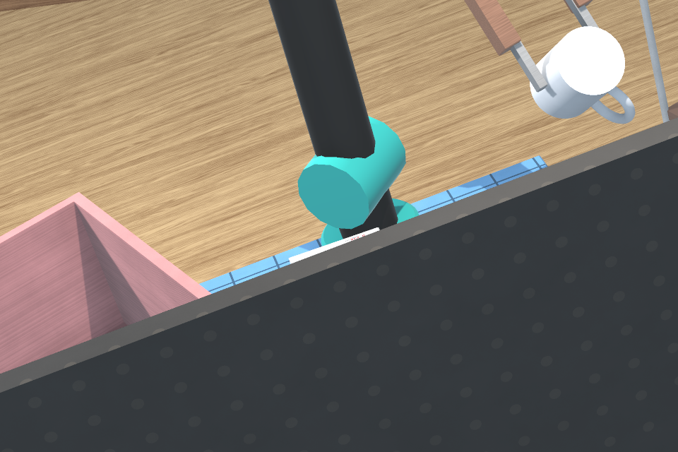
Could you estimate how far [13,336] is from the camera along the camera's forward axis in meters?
1.989

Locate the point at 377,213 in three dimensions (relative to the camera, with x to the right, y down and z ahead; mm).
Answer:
(42, -13, 1990)

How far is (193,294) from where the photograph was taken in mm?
1765

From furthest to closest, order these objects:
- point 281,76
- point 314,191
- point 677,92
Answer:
point 281,76 → point 677,92 → point 314,191

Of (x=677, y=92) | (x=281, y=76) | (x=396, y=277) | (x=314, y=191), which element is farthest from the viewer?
(x=281, y=76)

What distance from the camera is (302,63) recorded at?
1.884 meters

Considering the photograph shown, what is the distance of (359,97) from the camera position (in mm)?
1927

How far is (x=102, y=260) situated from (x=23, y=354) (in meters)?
0.135

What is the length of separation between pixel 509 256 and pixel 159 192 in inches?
107.23

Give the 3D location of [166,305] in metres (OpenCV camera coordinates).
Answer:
(-0.175, 0.081, 1.871)

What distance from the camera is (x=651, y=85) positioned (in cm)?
370.4

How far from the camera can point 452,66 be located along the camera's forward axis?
3.978 m

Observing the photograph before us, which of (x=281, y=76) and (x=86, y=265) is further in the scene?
(x=281, y=76)

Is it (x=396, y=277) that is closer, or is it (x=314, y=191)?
(x=396, y=277)

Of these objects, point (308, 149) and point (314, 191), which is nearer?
point (314, 191)

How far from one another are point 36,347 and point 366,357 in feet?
2.894

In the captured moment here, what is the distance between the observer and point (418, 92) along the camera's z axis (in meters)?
3.927

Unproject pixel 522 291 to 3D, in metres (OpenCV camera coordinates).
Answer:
(0.120, 0.043, 1.207)

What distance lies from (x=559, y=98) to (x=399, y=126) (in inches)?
81.77

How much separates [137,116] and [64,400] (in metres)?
3.049

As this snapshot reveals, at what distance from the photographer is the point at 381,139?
1.978 meters

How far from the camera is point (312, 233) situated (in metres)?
3.588

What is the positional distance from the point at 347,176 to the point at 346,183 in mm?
10
